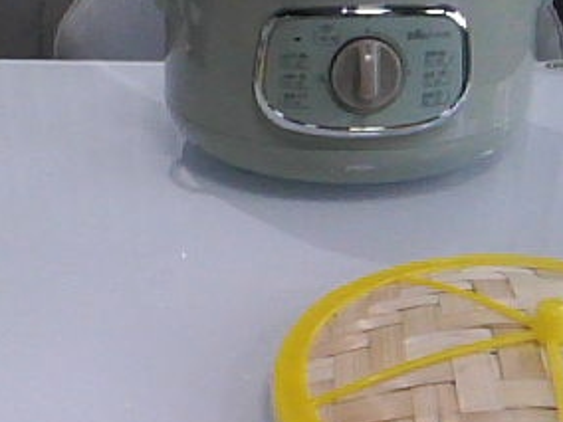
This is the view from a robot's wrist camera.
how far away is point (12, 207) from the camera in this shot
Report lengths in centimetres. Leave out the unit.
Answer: 59.9
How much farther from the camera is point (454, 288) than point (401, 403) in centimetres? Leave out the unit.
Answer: 7.8
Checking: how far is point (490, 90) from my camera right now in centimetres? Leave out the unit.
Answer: 60.0
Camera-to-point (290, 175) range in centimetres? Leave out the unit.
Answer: 60.1
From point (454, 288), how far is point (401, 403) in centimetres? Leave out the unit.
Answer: 9.3
